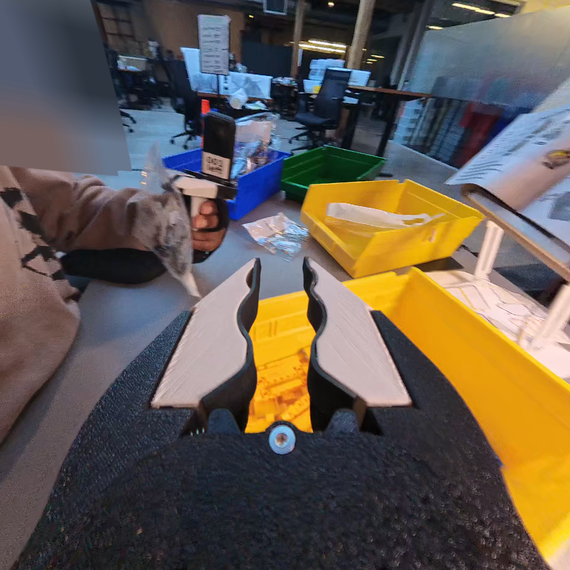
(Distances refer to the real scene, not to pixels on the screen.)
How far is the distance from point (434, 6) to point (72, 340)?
7.00 metres

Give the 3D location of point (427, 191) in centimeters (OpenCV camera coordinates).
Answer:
(32.9, -21.6, 55.1)

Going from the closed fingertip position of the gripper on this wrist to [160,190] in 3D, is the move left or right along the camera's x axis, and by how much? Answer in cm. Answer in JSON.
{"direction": "left", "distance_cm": 10.0}

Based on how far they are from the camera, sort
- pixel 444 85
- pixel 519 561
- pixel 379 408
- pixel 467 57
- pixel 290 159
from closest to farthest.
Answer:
pixel 519 561, pixel 379 408, pixel 290 159, pixel 467 57, pixel 444 85

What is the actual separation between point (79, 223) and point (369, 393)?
0.50 metres

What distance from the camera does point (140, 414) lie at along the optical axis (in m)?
0.06

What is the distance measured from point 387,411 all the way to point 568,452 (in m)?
0.26

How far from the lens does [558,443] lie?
0.636 feet

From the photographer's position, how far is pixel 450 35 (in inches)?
156.88

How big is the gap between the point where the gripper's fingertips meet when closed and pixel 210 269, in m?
0.30

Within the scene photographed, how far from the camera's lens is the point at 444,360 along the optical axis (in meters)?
0.28

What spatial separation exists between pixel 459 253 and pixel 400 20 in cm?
728.2

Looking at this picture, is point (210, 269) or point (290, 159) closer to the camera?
point (210, 269)

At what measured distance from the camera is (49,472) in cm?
20.1

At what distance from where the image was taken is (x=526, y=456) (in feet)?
0.71

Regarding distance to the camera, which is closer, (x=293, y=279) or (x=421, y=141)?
(x=293, y=279)

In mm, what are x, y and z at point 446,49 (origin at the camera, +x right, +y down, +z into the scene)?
(2752, -4016, 4072)

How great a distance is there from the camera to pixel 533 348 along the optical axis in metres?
0.32

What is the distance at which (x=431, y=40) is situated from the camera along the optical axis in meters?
4.29

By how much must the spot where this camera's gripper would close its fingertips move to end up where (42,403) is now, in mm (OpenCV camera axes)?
(-244, 133, 88)

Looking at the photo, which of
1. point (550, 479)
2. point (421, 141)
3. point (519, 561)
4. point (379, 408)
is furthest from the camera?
point (421, 141)

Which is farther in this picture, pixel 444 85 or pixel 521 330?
pixel 444 85

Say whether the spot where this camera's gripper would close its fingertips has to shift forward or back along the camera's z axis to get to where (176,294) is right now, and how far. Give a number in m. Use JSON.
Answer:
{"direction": "forward", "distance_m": 0.220}

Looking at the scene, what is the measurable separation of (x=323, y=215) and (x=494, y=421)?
447mm

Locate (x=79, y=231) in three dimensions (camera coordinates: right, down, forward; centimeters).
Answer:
(-33.7, -8.8, 39.2)

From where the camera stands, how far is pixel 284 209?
645 millimetres

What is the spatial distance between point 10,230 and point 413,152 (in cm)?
603.7
